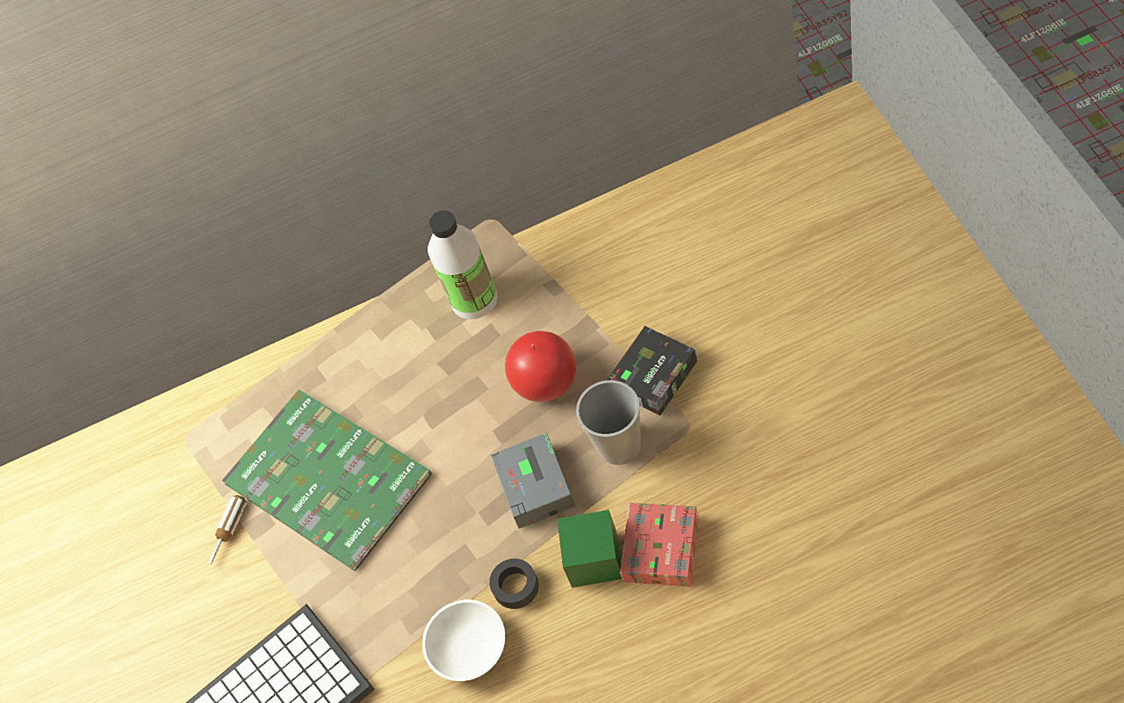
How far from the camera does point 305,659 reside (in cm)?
169.7

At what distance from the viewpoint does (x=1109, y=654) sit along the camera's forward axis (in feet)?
5.134

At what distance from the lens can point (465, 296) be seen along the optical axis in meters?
1.863

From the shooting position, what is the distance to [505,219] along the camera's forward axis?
7.559ft

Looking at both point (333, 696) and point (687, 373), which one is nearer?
point (333, 696)

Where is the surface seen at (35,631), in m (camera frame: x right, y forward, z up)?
(-0.607, 1.794, -0.322)

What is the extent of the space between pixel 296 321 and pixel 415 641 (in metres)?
0.733

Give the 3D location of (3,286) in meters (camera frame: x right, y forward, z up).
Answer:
(-0.720, 2.006, 0.084)

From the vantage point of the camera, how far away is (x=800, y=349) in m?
1.806

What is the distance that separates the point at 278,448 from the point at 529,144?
609 millimetres

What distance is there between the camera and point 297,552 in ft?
5.857

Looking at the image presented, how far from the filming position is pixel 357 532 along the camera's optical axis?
1.772 meters

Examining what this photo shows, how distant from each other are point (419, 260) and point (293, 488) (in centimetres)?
57.5

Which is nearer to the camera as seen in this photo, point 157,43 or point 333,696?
point 333,696

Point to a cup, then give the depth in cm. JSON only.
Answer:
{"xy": [609, 416], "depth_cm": 177.2}

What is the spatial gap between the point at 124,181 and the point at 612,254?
2.026 feet

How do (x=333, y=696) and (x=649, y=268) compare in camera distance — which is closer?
(x=333, y=696)

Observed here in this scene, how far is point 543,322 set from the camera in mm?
1885
